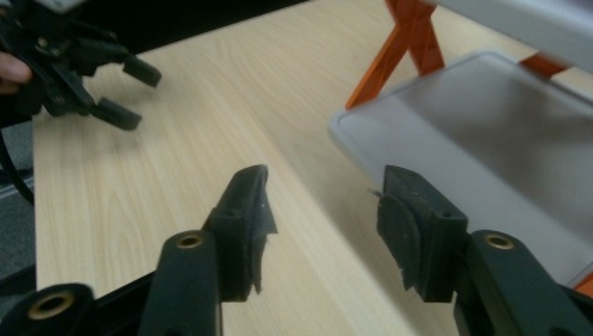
The real-world distance between pixel (441,37) and the orange leg near (411,42) is approximately 155 mm.
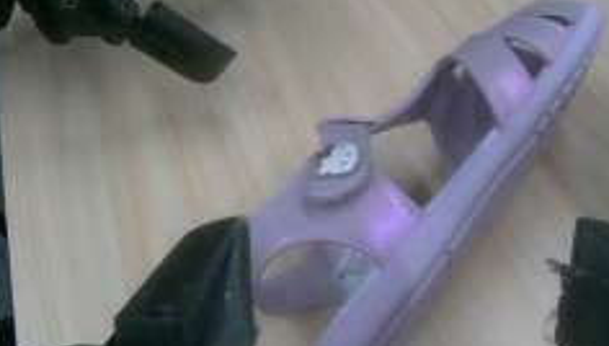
The real-world distance between pixel (300,228) and pixel (597,91) is approximately 174 mm.
